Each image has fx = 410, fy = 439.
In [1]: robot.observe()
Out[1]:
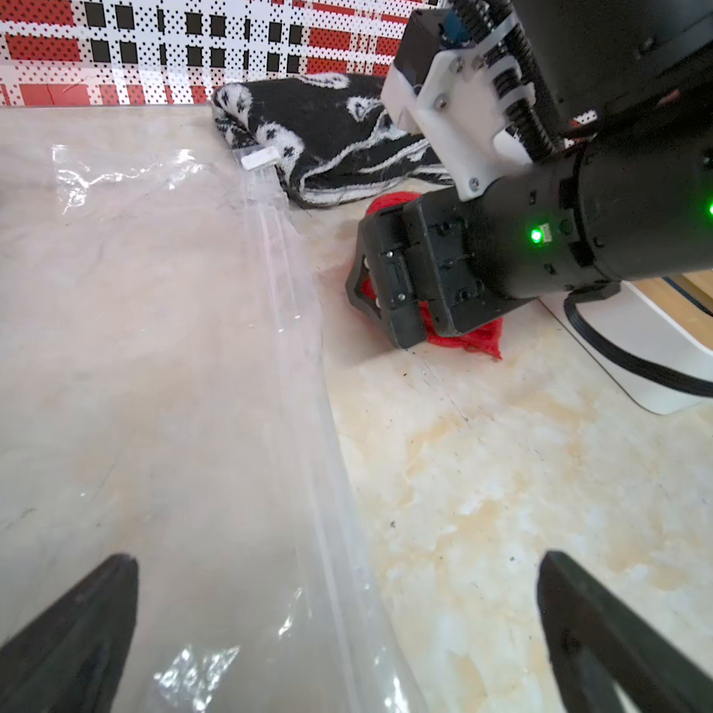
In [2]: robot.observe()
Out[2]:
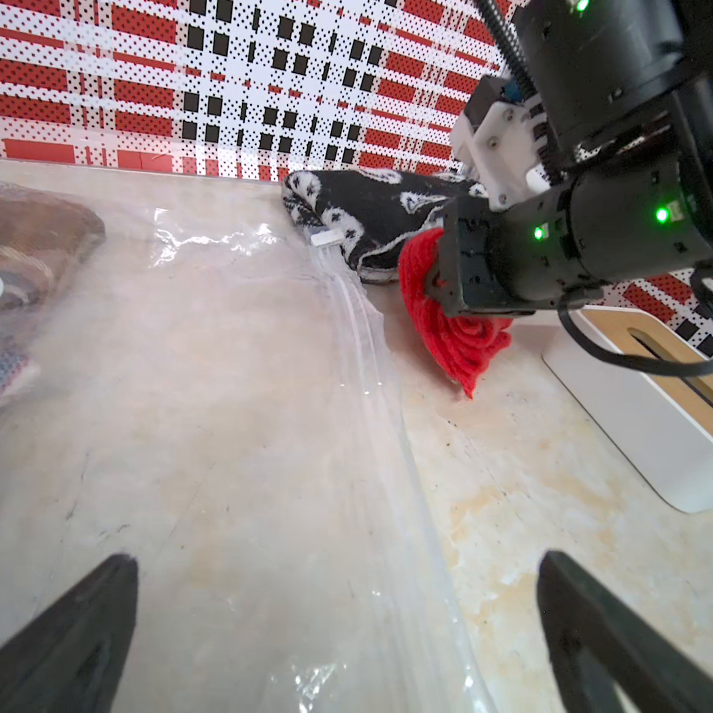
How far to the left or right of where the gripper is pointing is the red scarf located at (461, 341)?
The side-to-side move that centers the gripper on the red scarf located at (461, 341) is 10.2 cm right.
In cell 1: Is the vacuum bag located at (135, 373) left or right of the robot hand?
To center on the vacuum bag located at (135, 373), the arm must translate left.
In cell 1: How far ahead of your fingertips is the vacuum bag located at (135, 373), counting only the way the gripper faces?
The gripper's remaining advance to be level with the vacuum bag located at (135, 373) is 14.4 cm.
